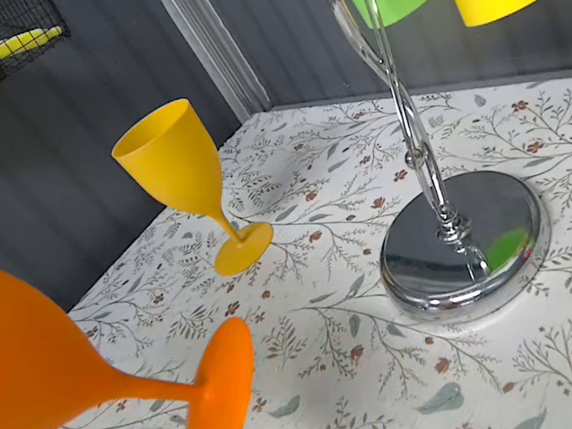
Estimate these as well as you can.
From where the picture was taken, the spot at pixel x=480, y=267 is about 398mm away.
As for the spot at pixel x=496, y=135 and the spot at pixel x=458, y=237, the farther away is the spot at pixel x=496, y=135.
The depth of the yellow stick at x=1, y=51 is 593mm.
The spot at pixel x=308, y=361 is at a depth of 468mm.
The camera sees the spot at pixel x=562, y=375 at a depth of 329mm.
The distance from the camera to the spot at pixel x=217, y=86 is 945mm.
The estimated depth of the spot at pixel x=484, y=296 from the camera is 389mm.
